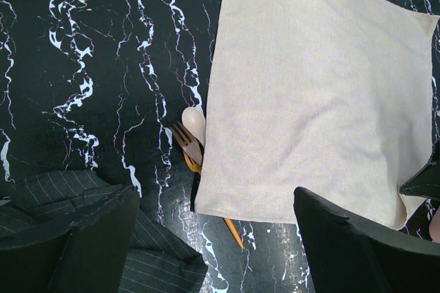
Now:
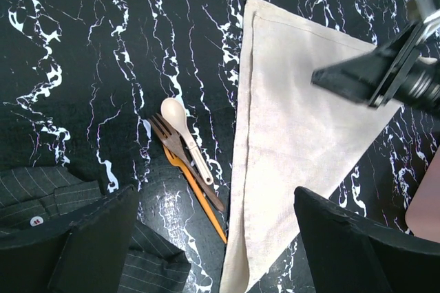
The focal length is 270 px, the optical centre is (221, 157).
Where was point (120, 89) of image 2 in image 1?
[144, 99]
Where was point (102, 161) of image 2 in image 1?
[127, 166]
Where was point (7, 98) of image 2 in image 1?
[45, 108]
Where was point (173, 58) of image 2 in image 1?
[194, 70]
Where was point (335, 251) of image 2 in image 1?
on the gripper
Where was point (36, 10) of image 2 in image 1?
[73, 29]
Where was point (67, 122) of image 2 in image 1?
[96, 129]
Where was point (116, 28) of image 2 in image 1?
[142, 43]
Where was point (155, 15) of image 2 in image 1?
[178, 30]
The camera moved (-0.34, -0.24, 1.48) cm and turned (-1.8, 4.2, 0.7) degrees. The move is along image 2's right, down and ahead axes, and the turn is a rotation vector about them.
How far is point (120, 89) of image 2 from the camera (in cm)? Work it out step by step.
Same point in image 1: (144, 99)
Lens distortion: small
With the camera's turn undone = (144, 99) rotated by (1.8, -4.2, -0.7) degrees = (121, 90)
Shift in x = 121 - 120 = 1 px, too small to triangulate
Depth by eye: about 35.5 cm
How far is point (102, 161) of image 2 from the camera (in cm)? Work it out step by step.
Same point in image 1: (127, 166)
Lens distortion: small
With the camera's turn undone = (127, 166) rotated by (1.8, -4.2, -0.7) degrees = (104, 159)
Shift in x = 104 - 102 = 2 px, too small to triangulate
Depth by eye: about 33.8 cm
